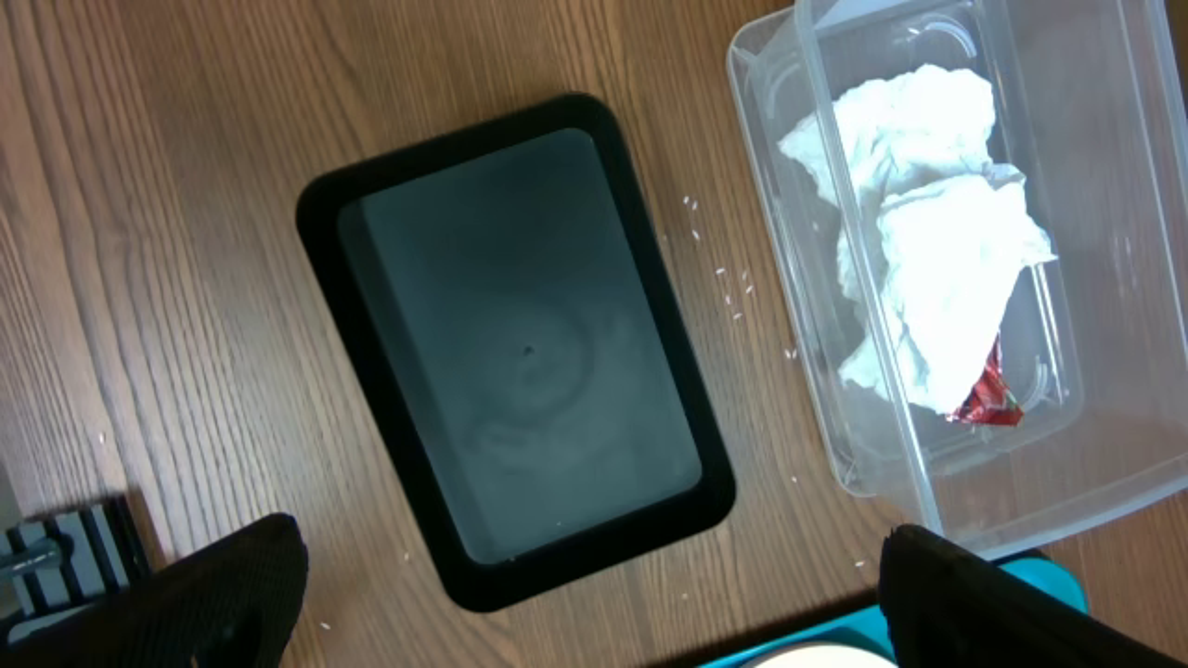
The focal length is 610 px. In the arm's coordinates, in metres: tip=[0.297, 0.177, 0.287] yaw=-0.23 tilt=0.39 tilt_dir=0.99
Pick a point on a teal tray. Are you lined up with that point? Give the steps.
Teal tray: pixel (856, 629)
Spot straight below the gripper: (528, 346)
Error right in the picture ~ 0.232 m
Error up in the picture ~ -0.203 m
Picture right, in the arm's axes = (cos(yaw), sin(yaw)) = (cos(-0.23), sin(-0.23)) = (0.974, -0.228)
Picture up, in the arm's axes = (-sin(yaw), cos(yaw)) = (0.228, 0.974)
Move = error right * picture right + error up * picture up = 0.232 * (0.974, -0.228) + (-0.203) * (0.228, 0.974) = (0.180, -0.251) m
New position = tip + move = (0.297, 0.177) + (0.180, -0.251) = (0.477, -0.074) m
Length of the move = sqrt(0.180**2 + (-0.251)**2) = 0.309 m
Lined up (within 0.02 m)? 0.309 >= 0.02, so no
